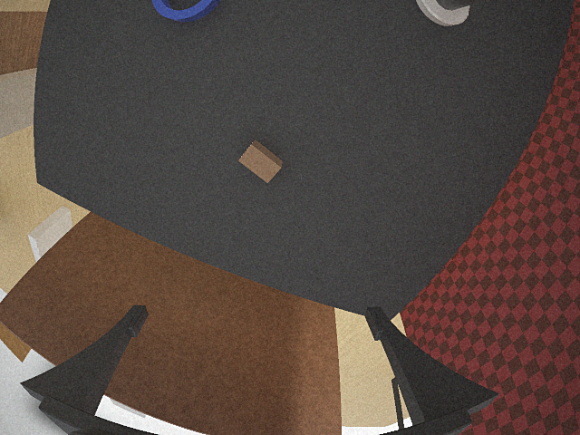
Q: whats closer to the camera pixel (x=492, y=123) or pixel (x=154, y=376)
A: Pixel (x=492, y=123), it seems.
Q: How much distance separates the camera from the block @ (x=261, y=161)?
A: Somewhere near 357 millimeters.
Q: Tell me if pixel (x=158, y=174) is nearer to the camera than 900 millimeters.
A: yes
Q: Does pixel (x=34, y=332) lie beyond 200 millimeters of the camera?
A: yes
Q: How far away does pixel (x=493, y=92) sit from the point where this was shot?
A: 301 millimeters from the camera.
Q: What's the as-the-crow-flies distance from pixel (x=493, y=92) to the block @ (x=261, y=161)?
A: roughly 412 millimeters
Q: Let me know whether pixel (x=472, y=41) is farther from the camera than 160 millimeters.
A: yes
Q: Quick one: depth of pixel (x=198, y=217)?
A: I'd estimate 445 millimeters.
